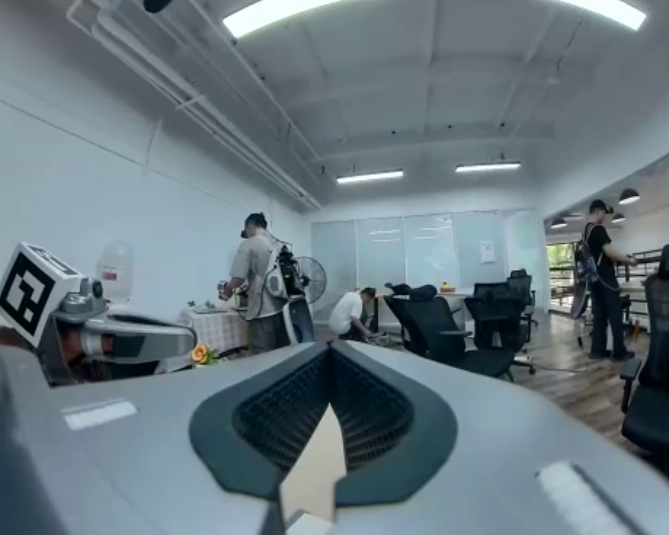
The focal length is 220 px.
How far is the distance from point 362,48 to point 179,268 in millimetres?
3359

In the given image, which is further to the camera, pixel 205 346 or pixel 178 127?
pixel 178 127

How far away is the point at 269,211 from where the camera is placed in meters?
3.819

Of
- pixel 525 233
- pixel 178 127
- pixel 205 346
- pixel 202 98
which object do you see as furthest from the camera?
pixel 525 233

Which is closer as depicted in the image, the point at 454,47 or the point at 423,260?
the point at 454,47

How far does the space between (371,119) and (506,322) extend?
352.0 centimetres

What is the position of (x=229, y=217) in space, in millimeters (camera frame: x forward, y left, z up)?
(2854, 1493, 679)

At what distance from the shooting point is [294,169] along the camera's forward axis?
4.195 m

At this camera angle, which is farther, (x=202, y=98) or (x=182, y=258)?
(x=182, y=258)

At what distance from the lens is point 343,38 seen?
170.6cm

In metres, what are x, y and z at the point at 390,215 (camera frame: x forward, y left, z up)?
(4.702, -1.257, 1.138)

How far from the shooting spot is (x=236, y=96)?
7.767 feet

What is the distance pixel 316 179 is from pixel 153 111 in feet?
11.553

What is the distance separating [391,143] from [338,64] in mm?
1867

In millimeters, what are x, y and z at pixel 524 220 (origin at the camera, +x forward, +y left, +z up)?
(3848, -4186, 904)

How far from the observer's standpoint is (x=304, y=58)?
1978mm

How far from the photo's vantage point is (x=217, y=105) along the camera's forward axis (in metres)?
2.141

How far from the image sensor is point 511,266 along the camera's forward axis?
12.971 ft

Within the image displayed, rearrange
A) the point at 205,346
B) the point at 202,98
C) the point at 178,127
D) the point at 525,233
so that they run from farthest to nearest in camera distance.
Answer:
the point at 525,233 > the point at 178,127 > the point at 202,98 > the point at 205,346

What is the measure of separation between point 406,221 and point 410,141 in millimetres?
1717

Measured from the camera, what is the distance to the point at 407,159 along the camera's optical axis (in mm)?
4193

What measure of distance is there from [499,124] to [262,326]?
484.8cm

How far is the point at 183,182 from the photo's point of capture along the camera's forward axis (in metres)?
2.079
